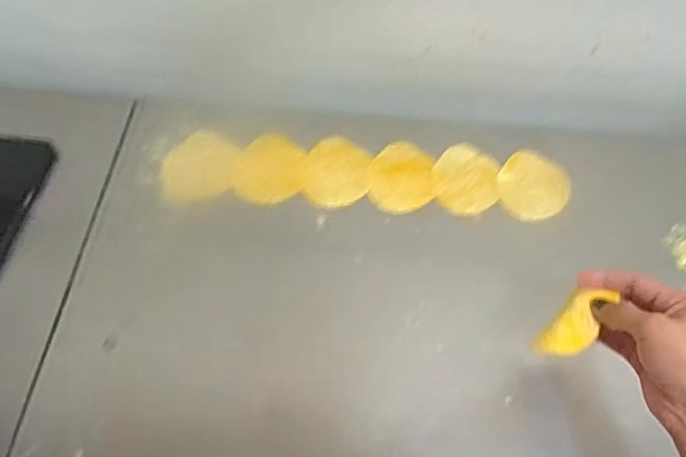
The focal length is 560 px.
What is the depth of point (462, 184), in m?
0.613
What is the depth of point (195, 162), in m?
0.594
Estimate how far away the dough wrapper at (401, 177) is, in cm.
61.1
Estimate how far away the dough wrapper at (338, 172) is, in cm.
60.6
